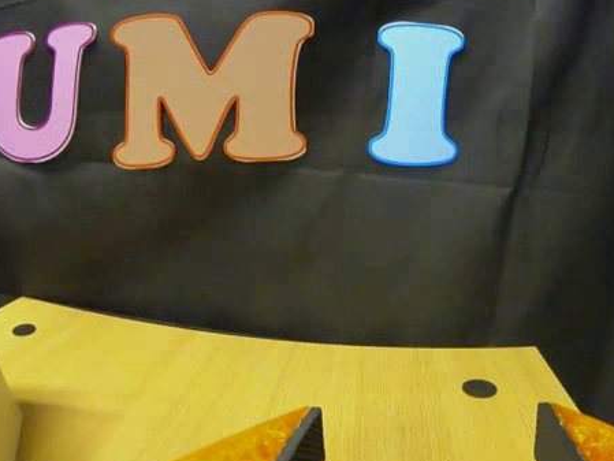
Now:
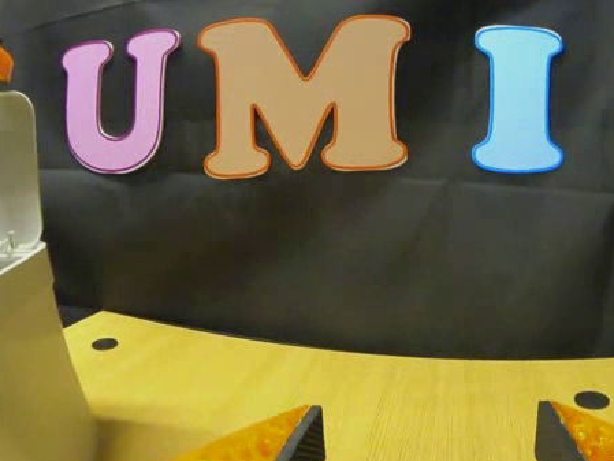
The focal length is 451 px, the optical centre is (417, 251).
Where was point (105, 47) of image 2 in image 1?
[28, 38]
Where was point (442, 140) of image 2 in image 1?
[340, 133]
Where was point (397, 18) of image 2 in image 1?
[302, 14]
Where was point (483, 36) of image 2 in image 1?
[386, 32]
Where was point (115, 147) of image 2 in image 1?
[32, 136]
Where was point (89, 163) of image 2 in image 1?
[8, 152]
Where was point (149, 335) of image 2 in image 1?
[65, 321]
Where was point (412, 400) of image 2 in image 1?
[301, 385]
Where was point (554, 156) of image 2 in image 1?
[448, 150]
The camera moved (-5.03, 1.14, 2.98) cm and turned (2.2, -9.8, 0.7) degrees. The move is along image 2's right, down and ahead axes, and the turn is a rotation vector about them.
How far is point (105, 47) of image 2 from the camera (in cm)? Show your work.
In image 1: (28, 38)
Lens distortion: too large to triangulate
Depth by eye ≈ 65.5 cm
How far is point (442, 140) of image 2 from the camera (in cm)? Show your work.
In image 1: (340, 133)
Lens distortion: too large to triangulate
Depth by eye ≈ 70.5 cm
